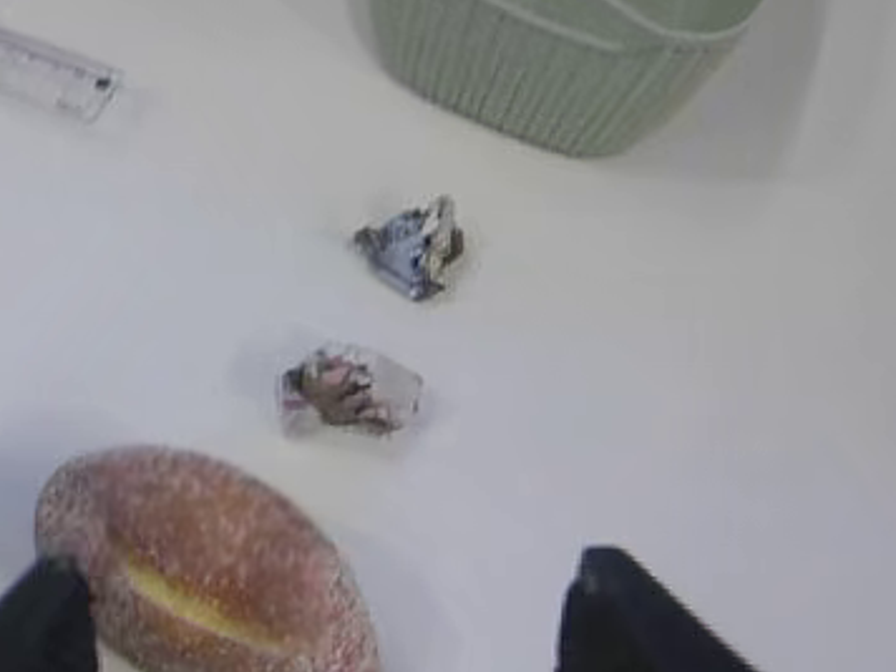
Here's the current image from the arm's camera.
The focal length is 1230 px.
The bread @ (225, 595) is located 22.1 centimeters from the end effector's fingertips.
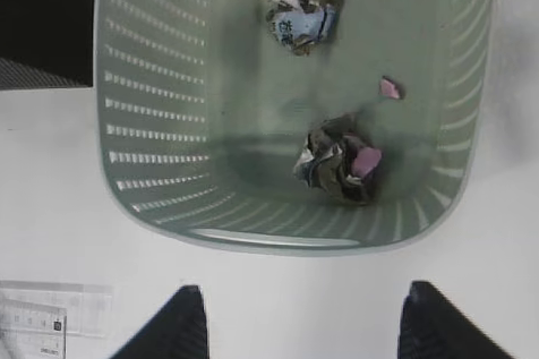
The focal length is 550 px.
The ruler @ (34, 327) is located 27.8 centimeters from the end effector's fingertips.
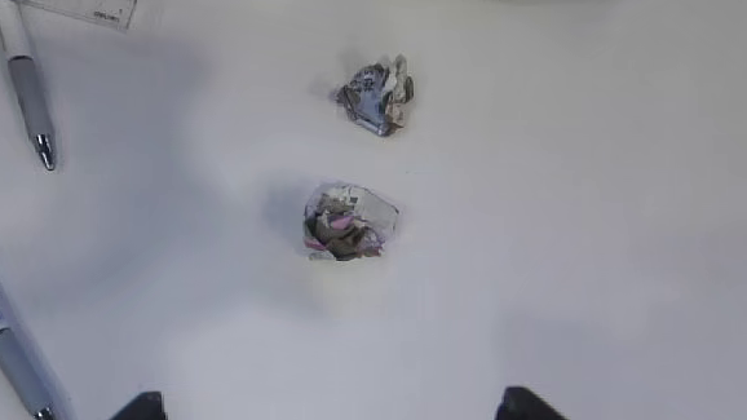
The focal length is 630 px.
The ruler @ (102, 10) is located 28.3 centimeters from the end effector's fingertips.
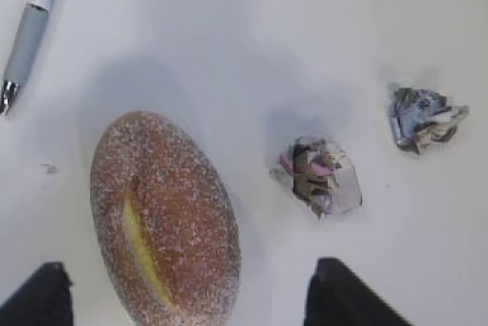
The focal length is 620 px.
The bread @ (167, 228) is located 14.0 centimeters from the end effector's fingertips.
